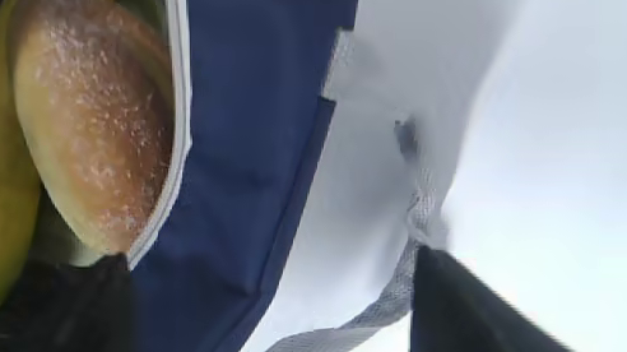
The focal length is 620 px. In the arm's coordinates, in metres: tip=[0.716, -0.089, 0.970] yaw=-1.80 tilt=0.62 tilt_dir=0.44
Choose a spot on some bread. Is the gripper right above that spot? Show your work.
Bread: at (89, 68)
Where the gripper would land: (422, 237)
Error right in the picture ≈ -0.094 m
Error up in the picture ≈ 0.063 m
Picture right, in the arm's axes = (cos(yaw), sin(yaw)) = (cos(-1.80), sin(-1.80)) = (-0.227, -0.974)
Picture up, in the arm's axes = (-sin(yaw), cos(yaw)) = (0.974, -0.227)
Move = error right × picture right + error up × picture up = -0.094 × (-0.227, -0.974) + 0.063 × (0.974, -0.227) = (0.083, 0.077) m
Target = tip + move = (0.716, -0.089) + (0.083, 0.077) = (0.799, -0.012) m
Length of the move = √(0.083² + 0.077²) = 0.113 m
Lined up (within 0.02 m)? 0.113 ≥ 0.02, so no
